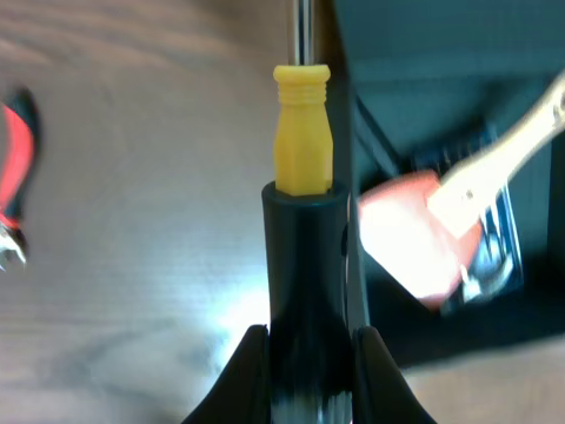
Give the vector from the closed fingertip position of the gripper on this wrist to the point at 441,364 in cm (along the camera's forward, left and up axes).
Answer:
(14.6, -9.6, -6.6)

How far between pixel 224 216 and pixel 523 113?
252 millimetres

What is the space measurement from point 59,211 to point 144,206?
0.054 metres

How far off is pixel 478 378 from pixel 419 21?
31.3cm

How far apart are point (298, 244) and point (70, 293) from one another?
0.864 ft

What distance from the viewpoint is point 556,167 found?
298 millimetres

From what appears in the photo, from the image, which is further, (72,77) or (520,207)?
(520,207)

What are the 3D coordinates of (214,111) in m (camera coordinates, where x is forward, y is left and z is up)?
(0.270, 0.046, 0.069)

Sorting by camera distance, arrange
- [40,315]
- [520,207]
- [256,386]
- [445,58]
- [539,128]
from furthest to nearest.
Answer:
[520,207] → [40,315] → [539,128] → [445,58] → [256,386]

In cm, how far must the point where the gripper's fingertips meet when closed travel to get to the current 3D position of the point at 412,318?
21.9

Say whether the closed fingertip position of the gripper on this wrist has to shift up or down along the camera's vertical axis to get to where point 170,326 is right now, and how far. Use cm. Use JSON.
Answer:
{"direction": "down", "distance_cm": 5.2}

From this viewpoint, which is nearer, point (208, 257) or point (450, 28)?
point (450, 28)

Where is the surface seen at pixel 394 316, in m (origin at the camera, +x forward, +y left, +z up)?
(0.291, -0.088, -0.081)

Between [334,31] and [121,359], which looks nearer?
[334,31]

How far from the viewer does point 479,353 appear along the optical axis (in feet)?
0.789

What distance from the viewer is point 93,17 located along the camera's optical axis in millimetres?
252

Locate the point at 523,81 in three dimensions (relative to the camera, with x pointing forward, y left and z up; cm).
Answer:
(28.8, -19.3, 10.5)

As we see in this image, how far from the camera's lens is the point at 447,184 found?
0.845 ft

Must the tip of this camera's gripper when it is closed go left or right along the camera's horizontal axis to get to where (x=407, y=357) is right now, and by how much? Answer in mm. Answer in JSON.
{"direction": "right", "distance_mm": 76}

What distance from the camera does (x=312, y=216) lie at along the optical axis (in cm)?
7.2

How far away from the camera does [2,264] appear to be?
0.274 meters

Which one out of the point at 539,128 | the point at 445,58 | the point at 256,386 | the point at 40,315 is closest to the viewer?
the point at 256,386

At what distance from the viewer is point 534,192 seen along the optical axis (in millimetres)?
305

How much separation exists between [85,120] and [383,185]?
0.209 meters

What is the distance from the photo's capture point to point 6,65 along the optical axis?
0.252 metres

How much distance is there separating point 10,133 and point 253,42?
16.7cm

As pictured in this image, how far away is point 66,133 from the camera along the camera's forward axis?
0.863 ft
